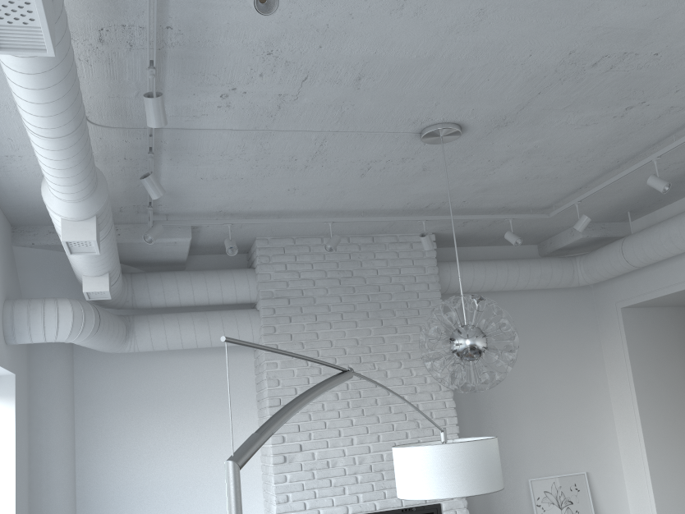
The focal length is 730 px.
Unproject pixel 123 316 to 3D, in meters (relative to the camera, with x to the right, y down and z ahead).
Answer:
(-1.80, 0.49, 6.02)

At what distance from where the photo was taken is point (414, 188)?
5.39 meters

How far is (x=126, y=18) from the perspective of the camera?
2912mm

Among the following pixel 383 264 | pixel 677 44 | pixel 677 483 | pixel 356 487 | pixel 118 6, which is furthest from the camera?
pixel 677 483

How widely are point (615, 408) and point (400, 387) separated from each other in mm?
2573

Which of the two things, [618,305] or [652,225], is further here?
[618,305]

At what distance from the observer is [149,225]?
5385 millimetres

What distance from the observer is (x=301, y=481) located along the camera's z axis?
5906mm

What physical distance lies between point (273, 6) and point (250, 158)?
214 cm

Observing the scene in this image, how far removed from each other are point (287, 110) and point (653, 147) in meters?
2.67

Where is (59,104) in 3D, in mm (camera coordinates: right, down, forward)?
(-978, -526, 2543)

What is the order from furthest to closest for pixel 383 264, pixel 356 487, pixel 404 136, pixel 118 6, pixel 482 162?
pixel 383 264
pixel 356 487
pixel 482 162
pixel 404 136
pixel 118 6

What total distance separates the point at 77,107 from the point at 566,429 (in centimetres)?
602

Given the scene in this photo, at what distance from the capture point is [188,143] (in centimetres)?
418

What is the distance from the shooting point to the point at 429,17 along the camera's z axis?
3.11 metres

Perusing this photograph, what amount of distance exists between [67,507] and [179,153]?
327 cm

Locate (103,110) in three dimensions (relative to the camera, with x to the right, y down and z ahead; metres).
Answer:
(-1.19, -0.73, 3.68)

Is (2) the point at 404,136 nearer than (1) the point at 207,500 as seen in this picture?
Yes

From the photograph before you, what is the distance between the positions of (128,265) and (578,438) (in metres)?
4.66

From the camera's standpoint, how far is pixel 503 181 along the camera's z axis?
544 centimetres

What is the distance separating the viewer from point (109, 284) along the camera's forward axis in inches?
194

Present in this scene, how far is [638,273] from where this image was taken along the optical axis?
6983 mm

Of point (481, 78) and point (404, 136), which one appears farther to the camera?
point (404, 136)
